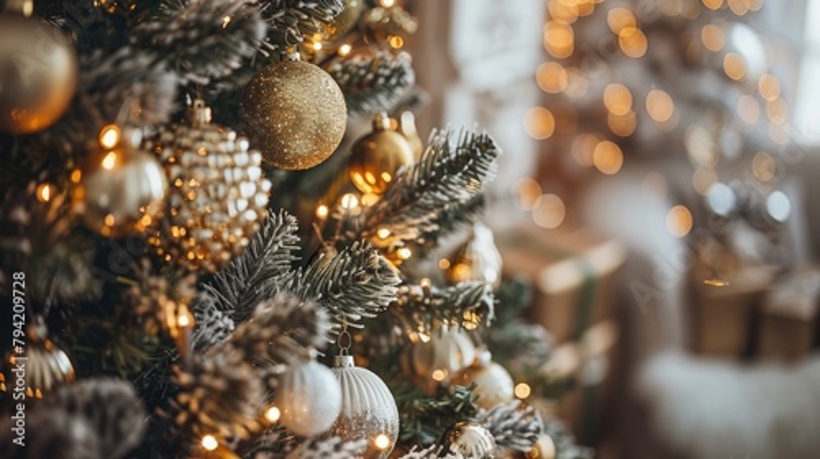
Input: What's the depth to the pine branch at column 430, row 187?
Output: about 80.6cm
